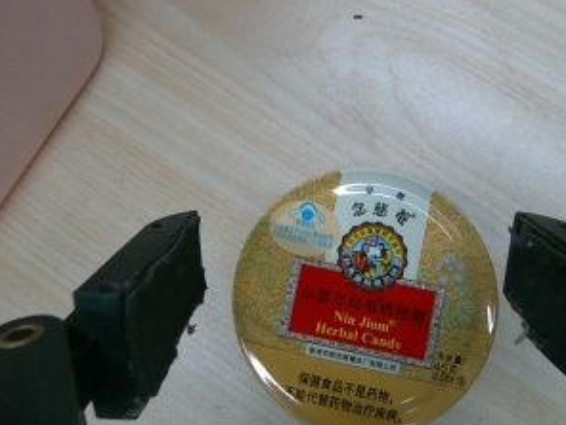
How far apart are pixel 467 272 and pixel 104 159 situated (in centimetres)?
12.0

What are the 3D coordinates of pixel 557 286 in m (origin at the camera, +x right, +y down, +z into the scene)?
(0.050, 0.014, 0.072)

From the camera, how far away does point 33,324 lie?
0.212 feet

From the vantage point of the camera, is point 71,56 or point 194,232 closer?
point 194,232

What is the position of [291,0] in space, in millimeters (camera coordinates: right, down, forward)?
(3, -73, 142)

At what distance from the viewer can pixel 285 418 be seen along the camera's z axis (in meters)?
0.130

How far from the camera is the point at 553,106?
5.02 inches

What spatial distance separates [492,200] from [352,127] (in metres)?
0.051

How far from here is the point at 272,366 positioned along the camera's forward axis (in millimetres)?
110

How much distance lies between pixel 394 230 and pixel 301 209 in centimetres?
2.5

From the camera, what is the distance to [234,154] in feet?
0.459

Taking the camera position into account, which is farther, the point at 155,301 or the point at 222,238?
the point at 222,238

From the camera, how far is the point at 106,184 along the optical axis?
0.474 ft

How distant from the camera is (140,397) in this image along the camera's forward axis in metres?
0.067

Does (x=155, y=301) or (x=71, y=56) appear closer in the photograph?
(x=155, y=301)

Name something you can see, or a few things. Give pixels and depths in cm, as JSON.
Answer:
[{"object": "round gold candy tin", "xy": [364, 299], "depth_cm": 10.7}]

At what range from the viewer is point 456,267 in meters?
0.105

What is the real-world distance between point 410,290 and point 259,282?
4.0 cm
